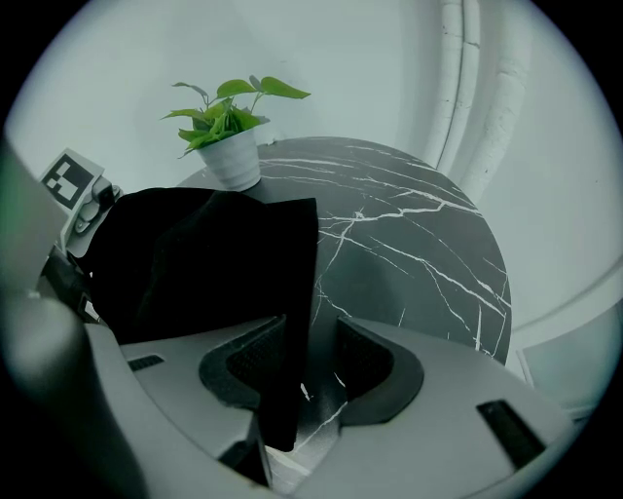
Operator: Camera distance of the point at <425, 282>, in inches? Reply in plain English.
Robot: The point at <425, 282> is at a depth of 4 inches.
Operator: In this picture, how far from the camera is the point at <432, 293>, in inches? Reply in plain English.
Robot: The point at <432, 293> has a depth from the camera of 4 inches.
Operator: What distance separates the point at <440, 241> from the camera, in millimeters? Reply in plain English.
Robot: Looking through the camera, the point at <440, 241> is about 115 millimeters away.
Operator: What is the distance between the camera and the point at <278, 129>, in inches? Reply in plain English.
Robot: The z-distance from the camera to the point at <278, 129> is 18 inches.
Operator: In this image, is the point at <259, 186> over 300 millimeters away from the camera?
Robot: No.
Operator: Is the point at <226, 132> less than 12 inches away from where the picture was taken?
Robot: Yes.
